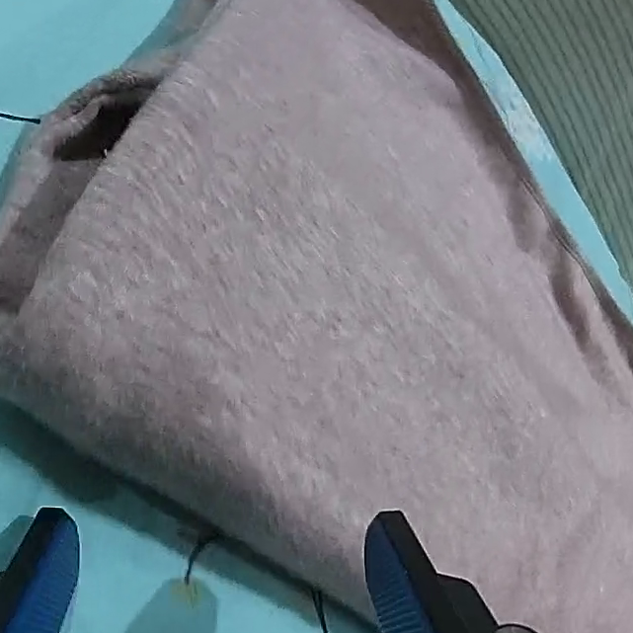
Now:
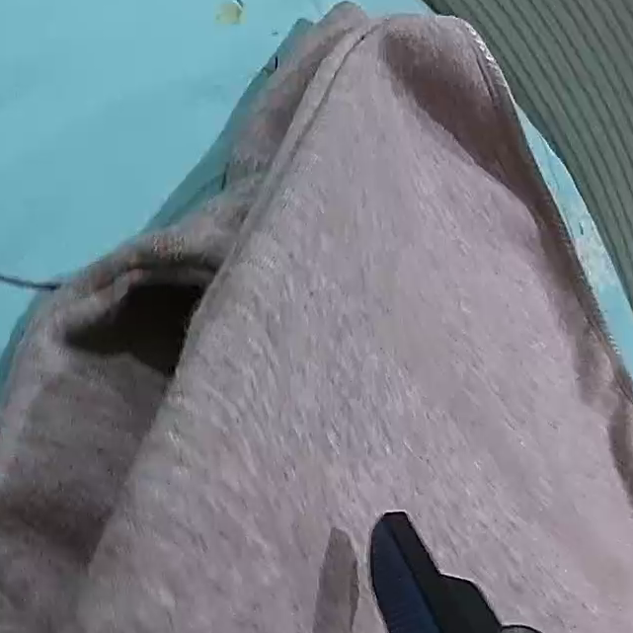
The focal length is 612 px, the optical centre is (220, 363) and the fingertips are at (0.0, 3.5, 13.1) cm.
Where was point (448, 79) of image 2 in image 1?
out of view
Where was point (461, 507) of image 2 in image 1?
[392, 292]
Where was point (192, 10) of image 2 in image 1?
out of view
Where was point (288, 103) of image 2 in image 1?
out of view
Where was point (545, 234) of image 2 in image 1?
[468, 98]
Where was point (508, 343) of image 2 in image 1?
[435, 183]
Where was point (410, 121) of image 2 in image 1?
[331, 1]
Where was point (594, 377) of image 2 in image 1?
[529, 225]
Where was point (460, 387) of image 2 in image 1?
[387, 206]
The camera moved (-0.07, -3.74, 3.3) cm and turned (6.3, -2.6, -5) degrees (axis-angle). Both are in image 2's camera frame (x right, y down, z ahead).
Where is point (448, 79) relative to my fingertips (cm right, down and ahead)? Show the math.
Match in image 1: out of view, so can't triangulate
Depth ≈ 21.8 cm
Right of the camera ≈ 9.3 cm
Down from the camera ≈ -11.6 cm
From the fingertips = (right, down, depth) - fingertips = (9.3, -11.6, 21.8) - (0.0, 3.5, 13.1) = (9.3, -15.1, 8.7) cm
Is that point where the fingertips would close? no
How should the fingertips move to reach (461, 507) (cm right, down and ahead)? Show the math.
Match in image 1: (392, 292)
Lens distortion: too large to triangulate
Depth ≈ 16.5 cm
Right of the camera ≈ 7.0 cm
Down from the camera ≈ 4.2 cm
From the fingertips = (right, down, depth) - fingertips = (7.0, 4.2, 16.5) - (0.0, 3.5, 13.1) = (7.0, 0.7, 3.4) cm
Is that point where the fingertips would close? no
